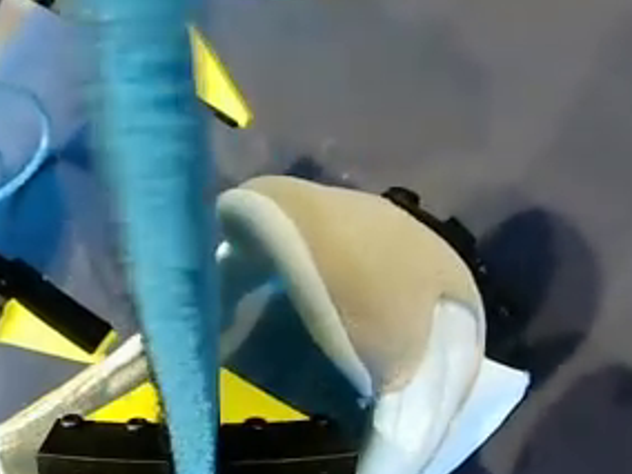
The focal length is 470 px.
Camera-wise, the surface at (292, 230) or the surface at (359, 150), which is closer? Format: JSON
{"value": "surface at (292, 230)"}

Camera-wise, the surface at (415, 99) or the surface at (339, 241), which is closer? Format: JSON
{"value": "surface at (339, 241)"}

Camera-wise, the surface at (506, 72) or the surface at (388, 281), which is closer? Format: JSON
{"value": "surface at (388, 281)"}

What's the z-distance of the surface at (299, 214) from the camera? Use cm. Format: JSON
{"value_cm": 9.0}

How far is the surface at (299, 214) located from the surface at (292, 230)? Use cm. Format: JSON
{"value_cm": 0.4}

